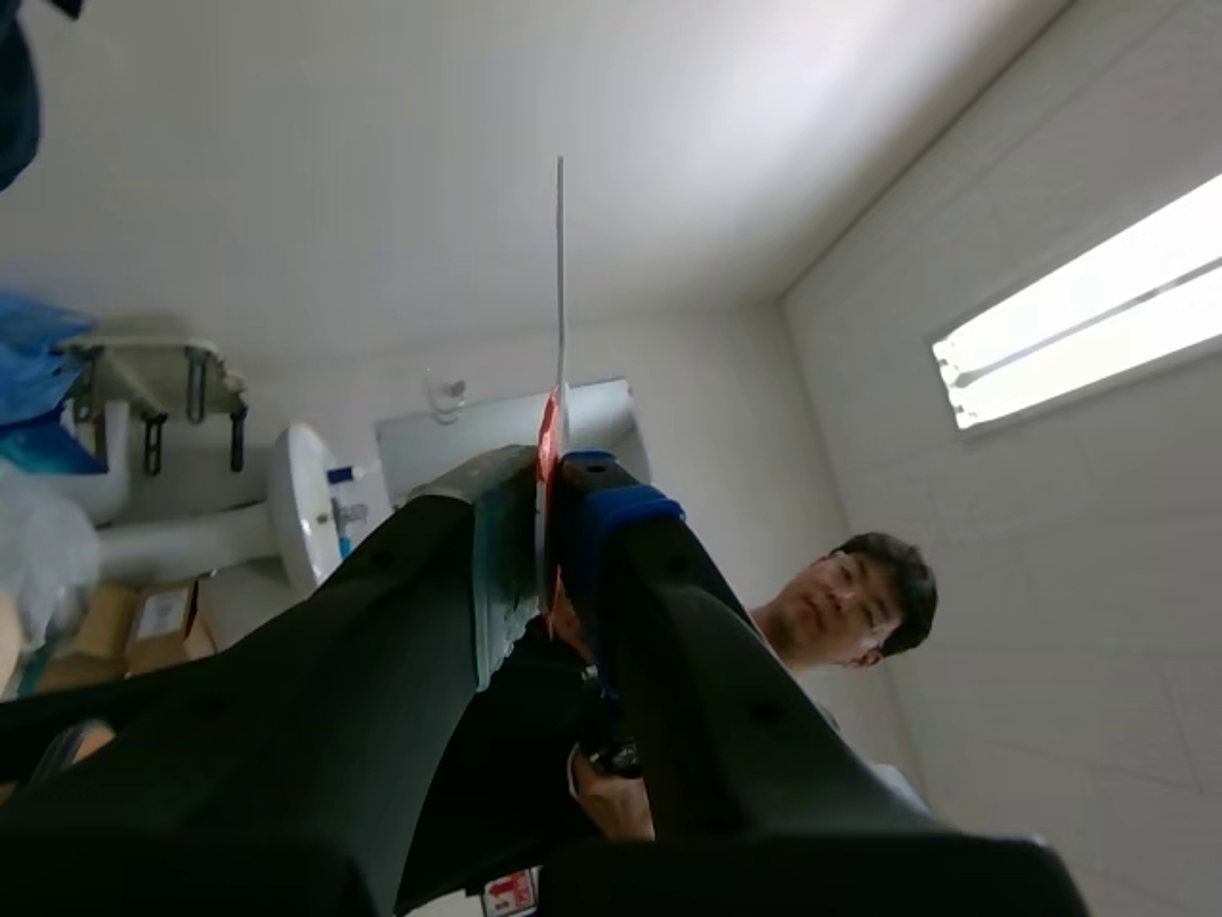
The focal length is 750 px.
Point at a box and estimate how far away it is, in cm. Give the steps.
Location: (86, 658)
Opposite edges: (75, 634), (125, 668)
Size in the image = √((125 − 75)² + (668 − 634)²) = 60 px
Physical size ≈ 15.3 cm
Distance = focal length × physical size / size in the image = 750 × 15.3 / 60 = 191.2 cm
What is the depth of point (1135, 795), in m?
1.695
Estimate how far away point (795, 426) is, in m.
2.762
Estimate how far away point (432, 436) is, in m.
2.646
